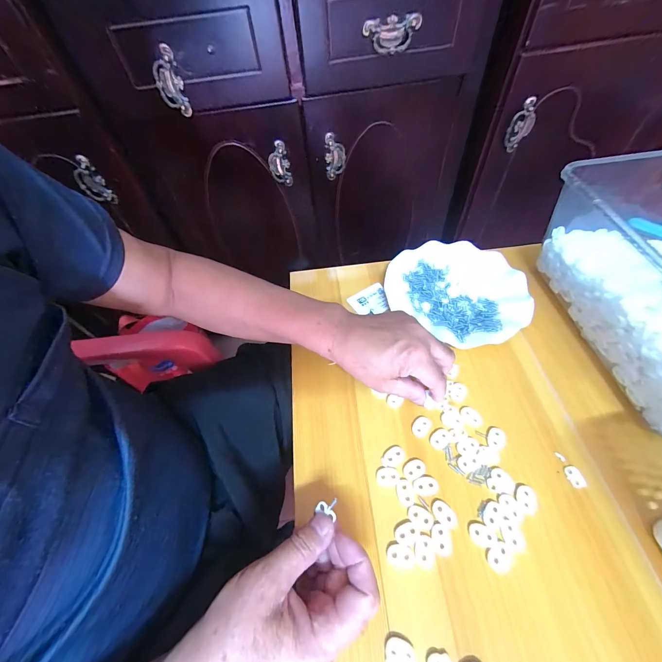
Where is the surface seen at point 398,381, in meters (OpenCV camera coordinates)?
(0.069, 0.052, 0.313)

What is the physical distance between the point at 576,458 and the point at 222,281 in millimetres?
411

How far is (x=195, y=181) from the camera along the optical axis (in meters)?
0.608

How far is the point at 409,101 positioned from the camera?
0.563m

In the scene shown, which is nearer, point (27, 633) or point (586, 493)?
point (27, 633)

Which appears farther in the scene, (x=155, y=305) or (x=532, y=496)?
(x=155, y=305)

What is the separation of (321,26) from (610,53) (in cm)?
48.1

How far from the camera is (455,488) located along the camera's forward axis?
297mm

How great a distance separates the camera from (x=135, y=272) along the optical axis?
0.998ft

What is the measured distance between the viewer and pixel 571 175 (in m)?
0.347

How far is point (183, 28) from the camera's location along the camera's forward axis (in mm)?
437

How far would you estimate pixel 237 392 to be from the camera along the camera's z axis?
16.73 inches

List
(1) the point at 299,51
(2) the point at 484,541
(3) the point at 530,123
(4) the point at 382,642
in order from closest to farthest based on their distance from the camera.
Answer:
(4) the point at 382,642
(2) the point at 484,541
(1) the point at 299,51
(3) the point at 530,123

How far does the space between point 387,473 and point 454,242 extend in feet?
1.125

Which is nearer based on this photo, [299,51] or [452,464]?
[452,464]

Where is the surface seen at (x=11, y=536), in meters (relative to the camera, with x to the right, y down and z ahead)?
(-0.185, 0.120, 0.177)

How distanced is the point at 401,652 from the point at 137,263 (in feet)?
1.331

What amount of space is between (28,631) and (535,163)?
943 millimetres

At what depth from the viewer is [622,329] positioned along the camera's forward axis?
0.316 meters

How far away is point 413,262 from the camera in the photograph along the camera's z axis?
1.492 feet

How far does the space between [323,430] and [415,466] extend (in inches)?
4.06

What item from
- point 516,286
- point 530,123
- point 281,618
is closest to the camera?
point 281,618

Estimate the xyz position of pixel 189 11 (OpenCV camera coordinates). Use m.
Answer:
(-0.199, -0.450, 0.429)
